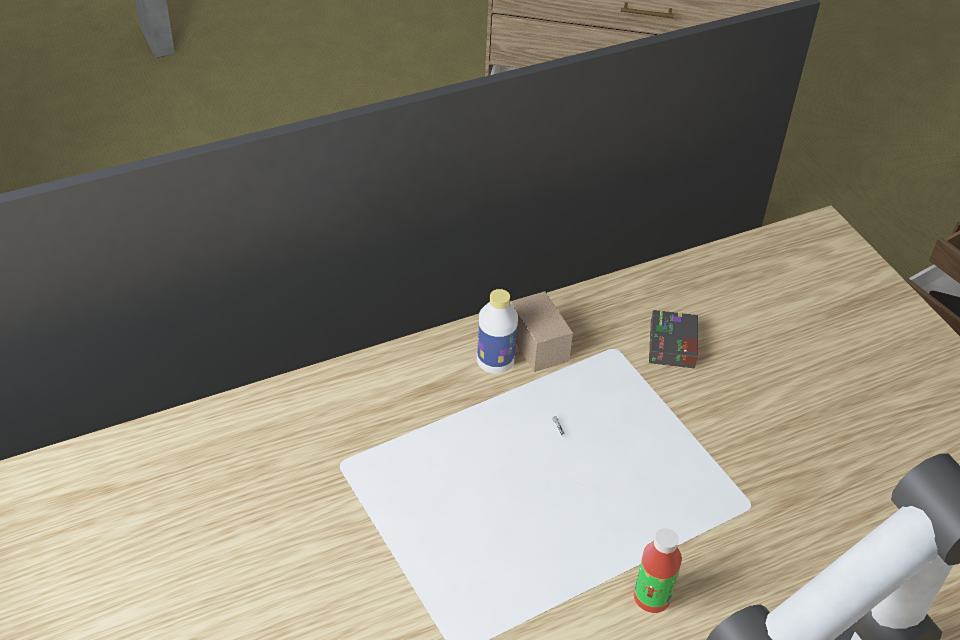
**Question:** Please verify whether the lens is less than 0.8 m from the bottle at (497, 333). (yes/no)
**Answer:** No

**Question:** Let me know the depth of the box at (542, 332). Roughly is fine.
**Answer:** 2.0 m

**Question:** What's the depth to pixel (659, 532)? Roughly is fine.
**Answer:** 1.6 m

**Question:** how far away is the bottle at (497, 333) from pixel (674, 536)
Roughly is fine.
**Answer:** 0.5 m

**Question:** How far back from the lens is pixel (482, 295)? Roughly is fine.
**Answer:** 2.4 m

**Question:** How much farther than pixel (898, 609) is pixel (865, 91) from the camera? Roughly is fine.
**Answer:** 2.6 m

